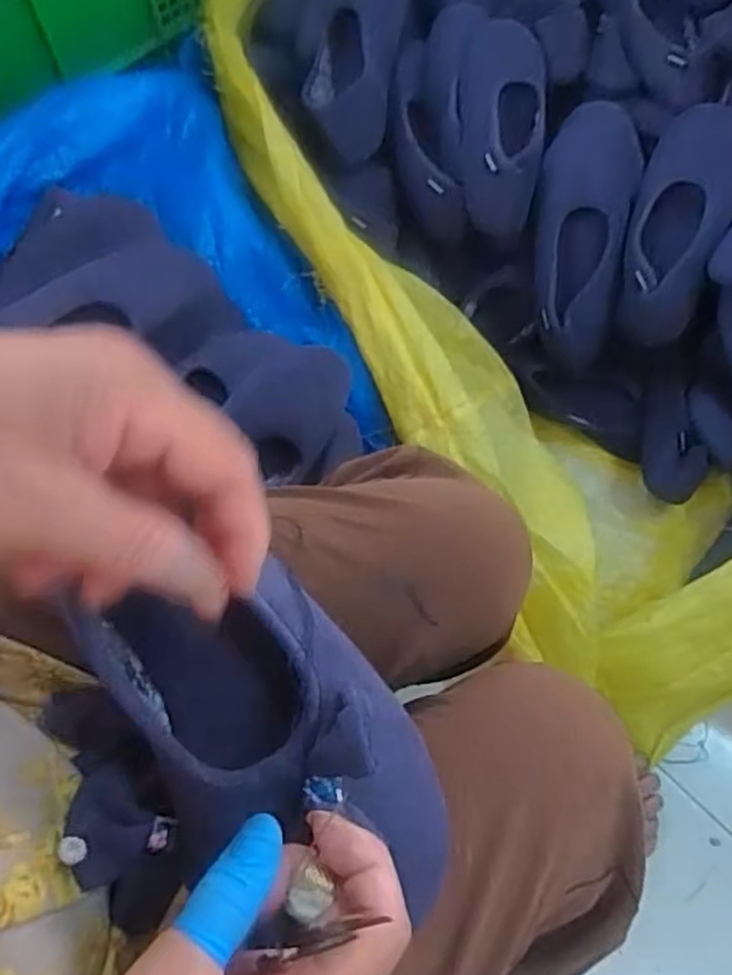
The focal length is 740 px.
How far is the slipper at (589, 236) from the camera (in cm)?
81.9
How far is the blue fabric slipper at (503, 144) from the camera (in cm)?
82.3
